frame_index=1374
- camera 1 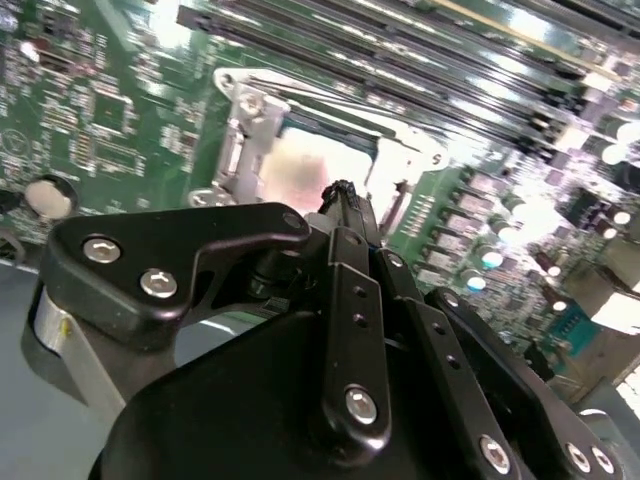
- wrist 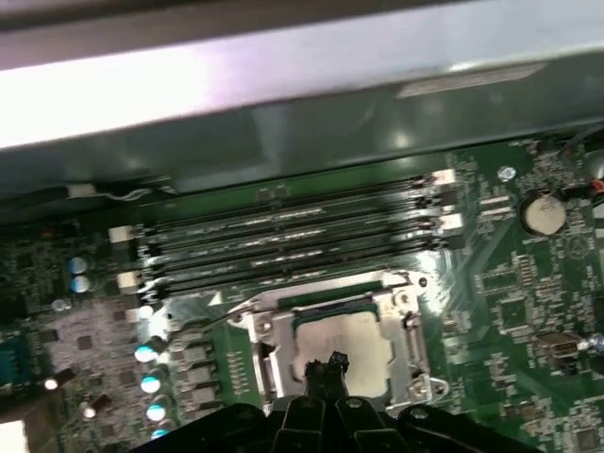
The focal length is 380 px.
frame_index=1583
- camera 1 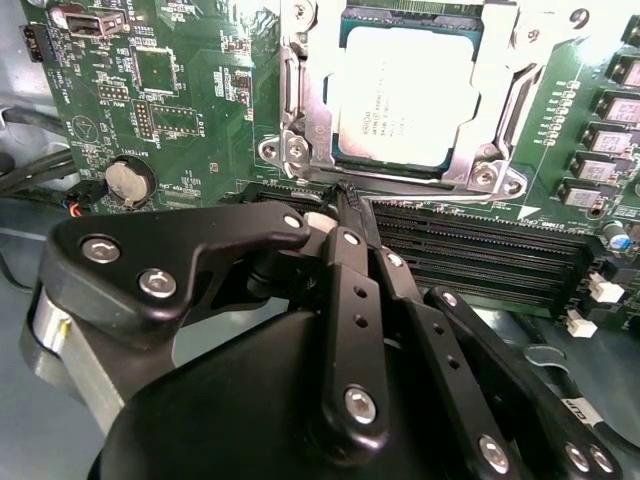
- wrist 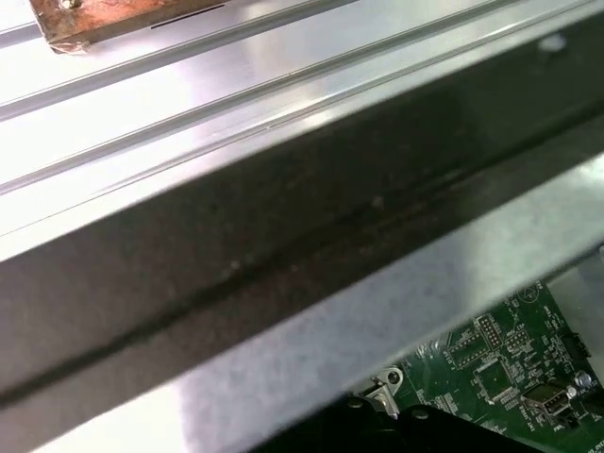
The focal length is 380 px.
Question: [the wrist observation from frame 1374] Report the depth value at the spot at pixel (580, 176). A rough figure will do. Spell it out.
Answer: nineteen centimetres

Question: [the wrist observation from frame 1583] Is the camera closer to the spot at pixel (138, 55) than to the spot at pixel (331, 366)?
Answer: no

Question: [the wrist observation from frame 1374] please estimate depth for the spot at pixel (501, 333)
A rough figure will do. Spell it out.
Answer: nineteen centimetres

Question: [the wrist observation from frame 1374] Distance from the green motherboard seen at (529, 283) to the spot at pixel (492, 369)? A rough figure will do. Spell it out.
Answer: five centimetres

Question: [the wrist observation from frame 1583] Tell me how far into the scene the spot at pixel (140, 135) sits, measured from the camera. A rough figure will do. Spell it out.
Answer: twenty centimetres

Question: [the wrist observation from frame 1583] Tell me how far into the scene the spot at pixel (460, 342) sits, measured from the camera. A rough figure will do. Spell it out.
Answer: eighteen centimetres

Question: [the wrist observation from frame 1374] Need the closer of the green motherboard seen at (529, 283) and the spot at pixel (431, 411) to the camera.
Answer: the spot at pixel (431, 411)

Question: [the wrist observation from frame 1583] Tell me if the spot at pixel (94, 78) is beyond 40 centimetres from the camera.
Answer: no

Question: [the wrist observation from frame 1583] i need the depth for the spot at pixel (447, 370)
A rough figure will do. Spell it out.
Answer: eighteen centimetres

